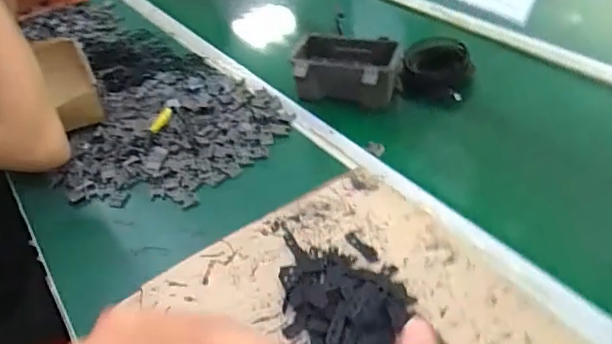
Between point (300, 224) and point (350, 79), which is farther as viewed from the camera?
point (350, 79)

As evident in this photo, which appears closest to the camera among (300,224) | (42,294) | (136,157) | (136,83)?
(300,224)

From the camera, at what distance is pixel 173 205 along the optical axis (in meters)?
0.700

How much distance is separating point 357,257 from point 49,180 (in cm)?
49.6

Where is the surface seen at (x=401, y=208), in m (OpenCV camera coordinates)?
(0.121, 0.046, 0.625)

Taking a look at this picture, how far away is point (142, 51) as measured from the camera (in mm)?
1118

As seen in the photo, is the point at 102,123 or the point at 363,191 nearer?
the point at 363,191

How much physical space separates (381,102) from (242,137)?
24.2 centimetres

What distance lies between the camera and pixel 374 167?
69.4 cm

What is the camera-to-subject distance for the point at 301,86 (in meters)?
0.842

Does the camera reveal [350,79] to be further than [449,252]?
Yes

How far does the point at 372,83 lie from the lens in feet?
2.605

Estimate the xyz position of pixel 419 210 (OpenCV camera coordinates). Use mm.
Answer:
(142, 48, 618)

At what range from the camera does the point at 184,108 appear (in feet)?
2.820

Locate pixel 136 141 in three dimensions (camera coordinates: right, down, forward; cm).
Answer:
(-27.4, -4.9, 79.4)

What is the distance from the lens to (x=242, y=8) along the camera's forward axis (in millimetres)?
1732

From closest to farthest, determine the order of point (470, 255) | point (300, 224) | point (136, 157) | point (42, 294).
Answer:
point (470, 255) → point (300, 224) → point (136, 157) → point (42, 294)

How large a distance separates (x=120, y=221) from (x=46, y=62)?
426 mm

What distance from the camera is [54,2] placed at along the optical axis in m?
1.373

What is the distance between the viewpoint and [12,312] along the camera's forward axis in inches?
33.56

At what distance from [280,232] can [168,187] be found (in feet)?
0.653

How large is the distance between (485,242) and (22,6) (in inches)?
54.13

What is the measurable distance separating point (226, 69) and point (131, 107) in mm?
211
